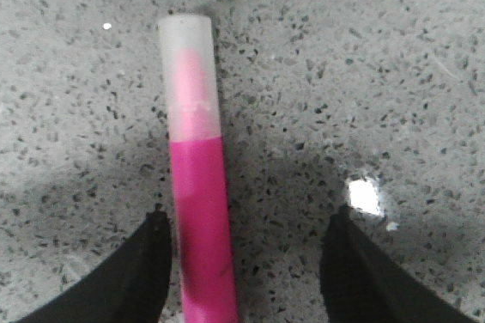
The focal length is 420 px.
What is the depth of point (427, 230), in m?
0.133
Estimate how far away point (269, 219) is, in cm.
13.4
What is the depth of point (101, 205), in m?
0.134
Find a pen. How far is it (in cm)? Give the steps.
Location: (208, 286)
Endpoints: (173, 183), (225, 178)
Size in the image = √((225 - 173)² + (183 - 178)²) = 52 px
Actual size ≈ 1.5 cm
Depth = focal length · actual size / size in the image = 420 · 1.5 / 52 = 12.1 cm
